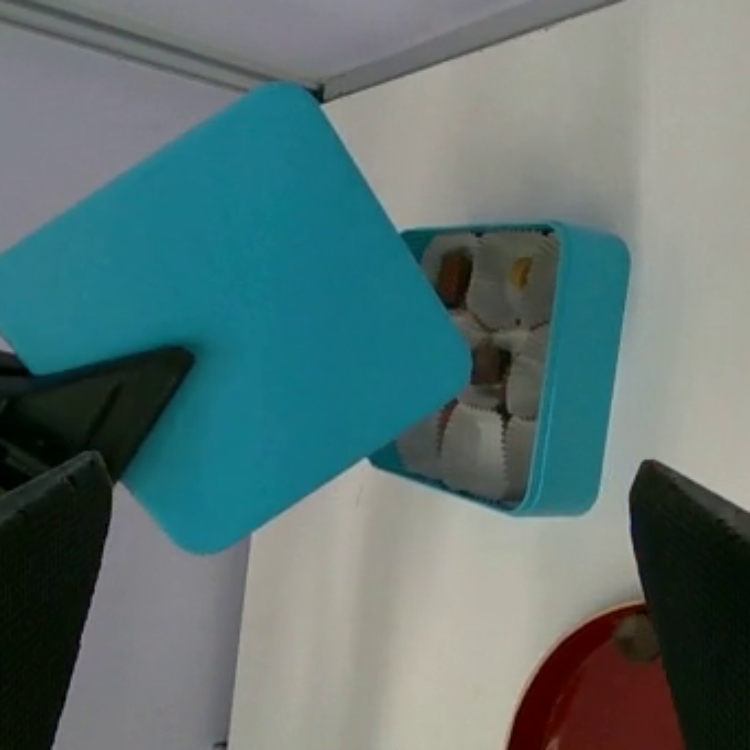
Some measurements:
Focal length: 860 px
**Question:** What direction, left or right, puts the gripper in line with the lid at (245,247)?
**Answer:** Left, that's it.

